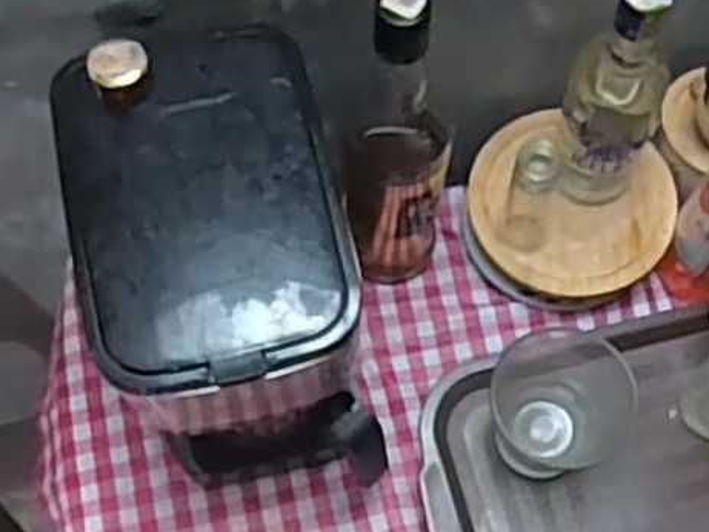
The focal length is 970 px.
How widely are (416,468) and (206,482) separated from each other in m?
0.15

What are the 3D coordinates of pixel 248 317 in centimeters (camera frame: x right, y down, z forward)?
(-5.1, 2.5, 47.1)

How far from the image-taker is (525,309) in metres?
0.72

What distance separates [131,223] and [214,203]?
41 millimetres

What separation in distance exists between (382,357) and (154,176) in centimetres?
28.0

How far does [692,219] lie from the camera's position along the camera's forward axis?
26.33 inches

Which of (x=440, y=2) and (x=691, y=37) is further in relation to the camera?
(x=691, y=37)

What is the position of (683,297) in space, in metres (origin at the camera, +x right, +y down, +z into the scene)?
(0.253, 0.024, 0.729)

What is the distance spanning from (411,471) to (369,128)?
24.0 cm

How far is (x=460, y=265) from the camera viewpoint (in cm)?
74.7

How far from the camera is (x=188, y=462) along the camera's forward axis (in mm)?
680

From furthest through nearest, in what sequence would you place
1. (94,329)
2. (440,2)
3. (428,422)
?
(428,422) > (440,2) > (94,329)

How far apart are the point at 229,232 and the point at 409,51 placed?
141mm

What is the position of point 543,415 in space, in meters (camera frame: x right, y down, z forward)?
(0.135, 0.107, 0.679)

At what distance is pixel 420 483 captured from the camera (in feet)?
2.20

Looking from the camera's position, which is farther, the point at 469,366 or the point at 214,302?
the point at 469,366

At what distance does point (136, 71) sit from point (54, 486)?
13.24 inches

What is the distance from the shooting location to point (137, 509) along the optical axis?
0.68 meters

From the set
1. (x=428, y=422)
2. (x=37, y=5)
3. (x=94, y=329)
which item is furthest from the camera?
(x=428, y=422)

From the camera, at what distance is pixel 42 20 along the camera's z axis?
556 mm

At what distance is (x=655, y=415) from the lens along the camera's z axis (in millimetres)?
701

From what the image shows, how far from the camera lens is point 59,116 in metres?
0.52

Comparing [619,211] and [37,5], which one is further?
[619,211]
